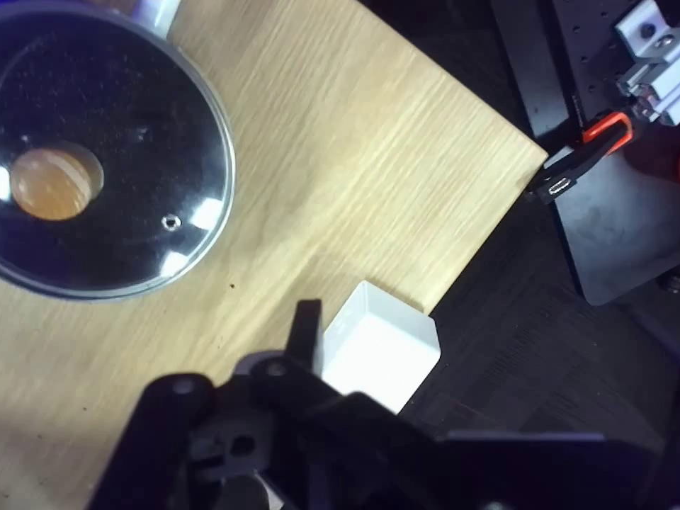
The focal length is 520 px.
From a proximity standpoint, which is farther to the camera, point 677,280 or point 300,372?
point 677,280

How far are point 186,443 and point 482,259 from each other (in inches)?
48.84

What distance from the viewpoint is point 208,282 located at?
0.42m

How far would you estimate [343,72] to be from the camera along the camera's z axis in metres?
0.38

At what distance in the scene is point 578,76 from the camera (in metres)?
0.42

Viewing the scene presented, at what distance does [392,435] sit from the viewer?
3.41 inches

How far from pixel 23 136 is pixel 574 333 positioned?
1.40m

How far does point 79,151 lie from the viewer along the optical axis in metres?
0.28

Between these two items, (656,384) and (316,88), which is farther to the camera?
(316,88)

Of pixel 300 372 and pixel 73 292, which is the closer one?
pixel 300 372

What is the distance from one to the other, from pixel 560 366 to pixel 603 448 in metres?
1.49

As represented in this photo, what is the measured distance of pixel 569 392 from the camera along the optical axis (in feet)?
4.83

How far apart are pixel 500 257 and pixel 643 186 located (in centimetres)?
81.1

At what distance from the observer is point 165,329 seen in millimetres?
429

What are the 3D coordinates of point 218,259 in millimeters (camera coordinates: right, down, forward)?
(-96, 4, 420)

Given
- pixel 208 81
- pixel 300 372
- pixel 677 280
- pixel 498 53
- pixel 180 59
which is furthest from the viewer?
pixel 677 280

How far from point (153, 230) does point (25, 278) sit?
77 millimetres

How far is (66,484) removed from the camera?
1.517 feet

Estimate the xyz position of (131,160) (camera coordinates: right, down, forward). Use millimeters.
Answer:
(-124, -56, 319)

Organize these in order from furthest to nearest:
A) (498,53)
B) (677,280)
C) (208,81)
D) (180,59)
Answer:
(677,280), (498,53), (208,81), (180,59)

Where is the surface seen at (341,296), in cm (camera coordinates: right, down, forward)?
(0.1, 3.5, 44.1)

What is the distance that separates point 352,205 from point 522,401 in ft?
4.10

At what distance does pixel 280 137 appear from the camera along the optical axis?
1.281 feet
